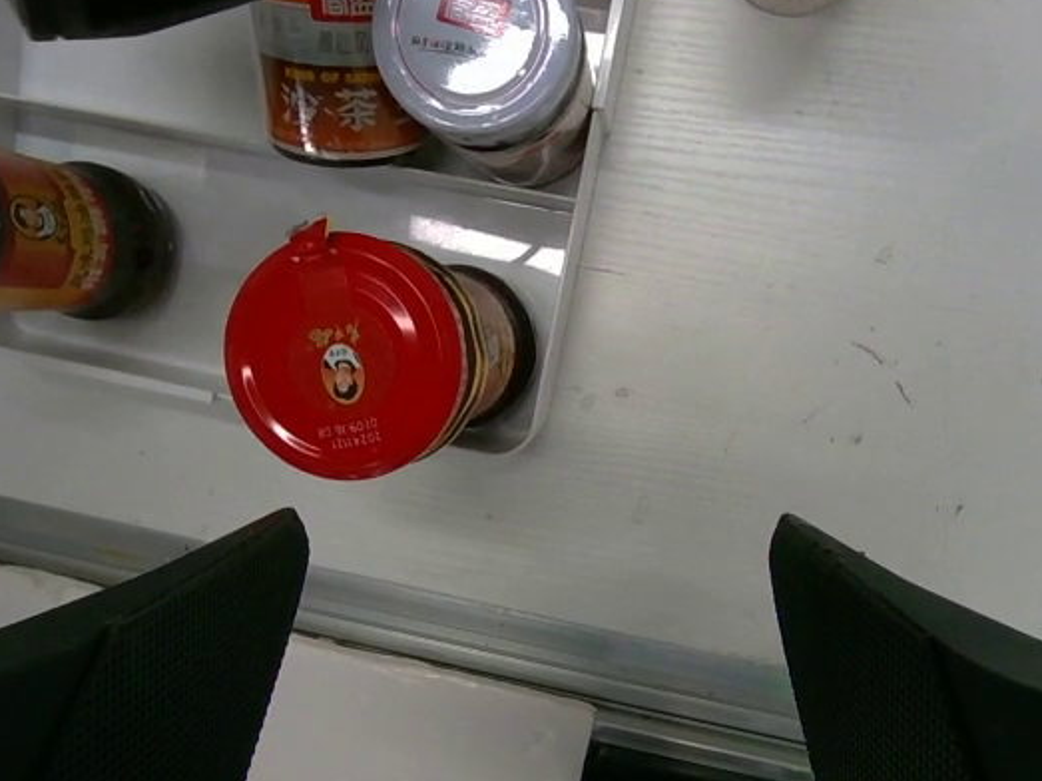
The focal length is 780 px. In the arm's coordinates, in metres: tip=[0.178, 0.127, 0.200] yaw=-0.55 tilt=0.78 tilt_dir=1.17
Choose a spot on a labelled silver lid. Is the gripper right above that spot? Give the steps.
Labelled silver lid: pixel (477, 32)
Where the gripper would land: (618, 430)
Error right in the image ≈ -0.034 m
Error up in the image ≈ 0.126 m
Image right, in the arm's axes = (cos(yaw), sin(yaw)) = (cos(-0.55), sin(-0.55)) = (0.853, -0.523)
Image up, in the arm's axes = (-sin(yaw), cos(yaw)) = (0.523, 0.853)
Move = error right * image right + error up * image up = -0.034 * (0.853, -0.523) + 0.126 * (0.523, 0.853) = (0.037, 0.125) m
Target = tip + move = (0.178, 0.127) + (0.037, 0.125) = (0.215, 0.252) m
Length of the move = sqrt(0.037^2 + 0.125^2) = 0.130 m
Lined up (within 0.02 m)? 0.130 >= 0.02, so no
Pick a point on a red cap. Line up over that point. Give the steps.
Red cap: pixel (343, 353)
Where the gripper would land: (618, 430)
Error right in the image ≈ -0.059 m
Error up in the image ≈ 0.033 m
Image right, in the arm's axes = (cos(yaw), sin(yaw)) = (cos(-0.55), sin(-0.55)) = (0.853, -0.523)
Image up, in the arm's axes = (-sin(yaw), cos(yaw)) = (0.523, 0.853)
Move = error right * image right + error up * image up = -0.059 * (0.853, -0.523) + 0.033 * (0.523, 0.853) = (-0.033, 0.059) m
Target = tip + move = (0.178, 0.127) + (-0.033, 0.059) = (0.145, 0.186) m
Length of the move = sqrt((-0.033)^2 + 0.059^2) = 0.068 m
Already lined up (within 0.02 m)? 0.068 >= 0.02, so no
